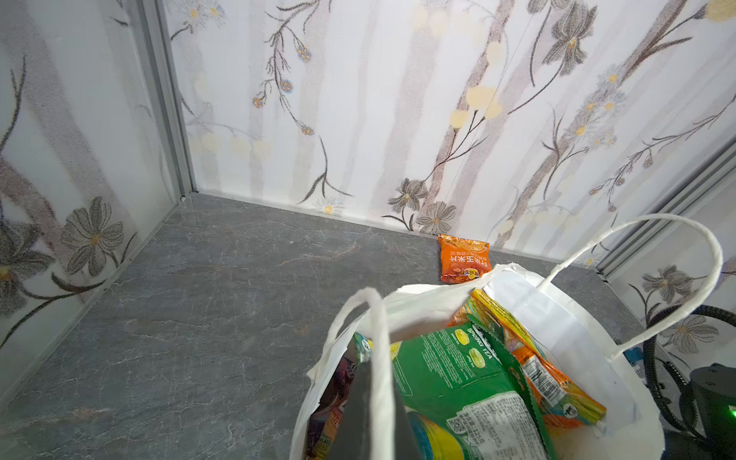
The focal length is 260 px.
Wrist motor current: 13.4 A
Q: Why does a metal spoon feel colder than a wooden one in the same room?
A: Metal conducts heat away from your hand faster than wood does.
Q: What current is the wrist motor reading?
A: The wrist motor current is 13.4 A.
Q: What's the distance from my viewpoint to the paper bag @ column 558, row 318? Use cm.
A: 23.8 cm
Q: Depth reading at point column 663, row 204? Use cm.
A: 69.7 cm
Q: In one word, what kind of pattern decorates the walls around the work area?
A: Floral
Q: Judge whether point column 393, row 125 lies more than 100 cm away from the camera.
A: nope
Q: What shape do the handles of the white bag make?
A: Curved loops
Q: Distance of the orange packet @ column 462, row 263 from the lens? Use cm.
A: 58.7 cm
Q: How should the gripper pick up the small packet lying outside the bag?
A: Pinch it gently by an edge so the contents aren't crushed.
